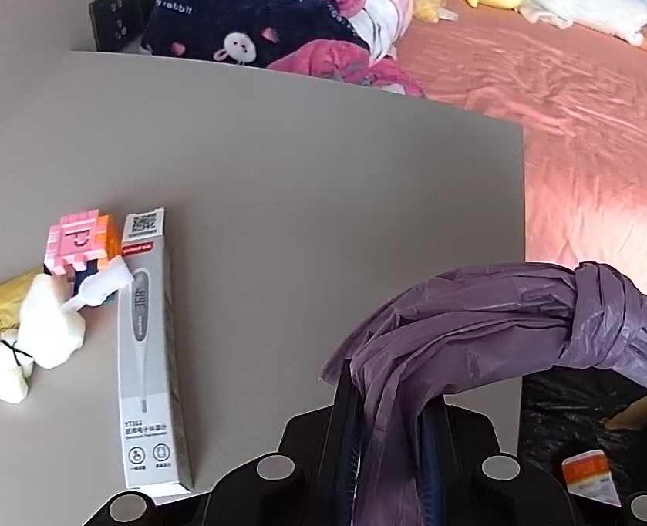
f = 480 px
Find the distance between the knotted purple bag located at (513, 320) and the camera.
Maybe 107 millimeters.
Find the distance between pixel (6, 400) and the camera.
Maybe 216 millimeters.
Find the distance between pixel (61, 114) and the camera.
Maybe 378 millimeters.
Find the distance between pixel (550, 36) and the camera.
Maybe 1143 millimeters.
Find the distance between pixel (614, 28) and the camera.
Maybe 1198 millimeters.
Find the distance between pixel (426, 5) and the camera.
Maybe 1108 millimeters.
